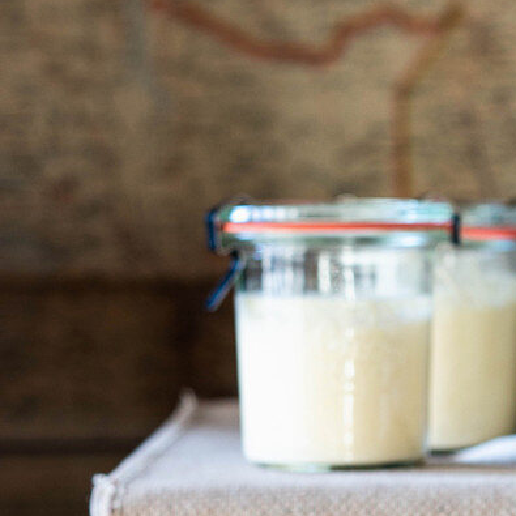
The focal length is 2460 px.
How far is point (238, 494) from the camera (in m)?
0.700
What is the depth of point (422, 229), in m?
0.747
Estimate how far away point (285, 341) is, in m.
0.743
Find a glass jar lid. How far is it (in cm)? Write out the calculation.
Pixel: (329, 221)
Edge pixels: (209, 224), (451, 218)
Size in the image = sqrt((451 - 209)^2 + (224 - 218)^2) = 242 px
Real size ≈ 7.3 cm
Depth = focal length * real size / size in the image = 2460 * 7.3 / 242 = 74.2 cm
